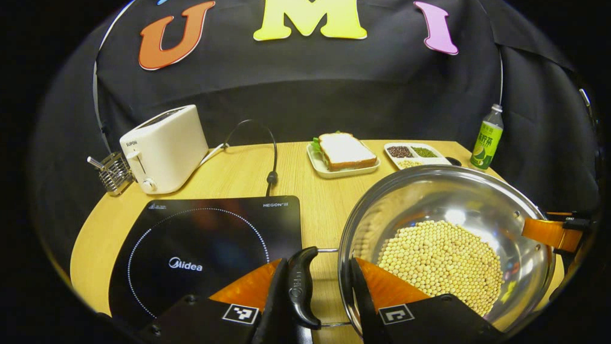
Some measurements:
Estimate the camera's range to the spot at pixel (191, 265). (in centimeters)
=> Approx. 16.5 centimeters
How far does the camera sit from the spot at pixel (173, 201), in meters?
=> Approx. 0.268 meters
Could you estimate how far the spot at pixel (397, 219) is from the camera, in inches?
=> Approx. 8.7 inches
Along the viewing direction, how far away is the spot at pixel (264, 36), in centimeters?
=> Approx. 44.9 centimeters
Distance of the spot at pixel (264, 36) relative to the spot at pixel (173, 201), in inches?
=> Approx. 22.2 inches
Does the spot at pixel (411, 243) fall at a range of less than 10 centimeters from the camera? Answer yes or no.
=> No
